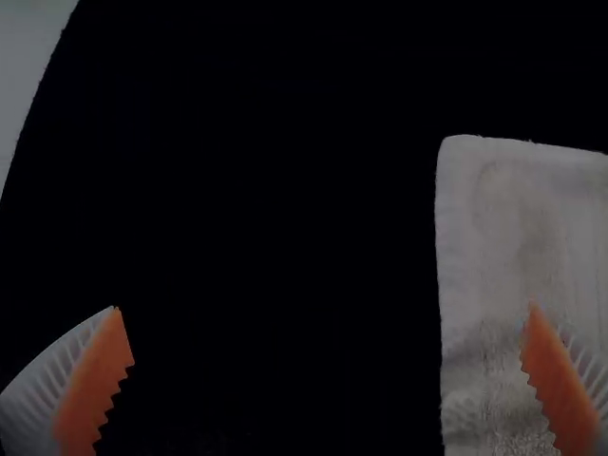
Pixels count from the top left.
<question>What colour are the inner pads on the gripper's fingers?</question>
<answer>Orange</answer>
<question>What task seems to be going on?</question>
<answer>The gripper seems to be handling a cloth on a dark surface, perhaps to pick it up or fold it.</answer>
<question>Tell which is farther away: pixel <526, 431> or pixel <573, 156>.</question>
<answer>Pixel <573, 156>, by depth.</answer>
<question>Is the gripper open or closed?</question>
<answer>The gripper is open, with its fingers wide apart.</answer>
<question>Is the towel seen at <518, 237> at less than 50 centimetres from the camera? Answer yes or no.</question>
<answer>yes</answer>
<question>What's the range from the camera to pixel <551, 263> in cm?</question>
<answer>I'd say 23.2 centimetres.</answer>
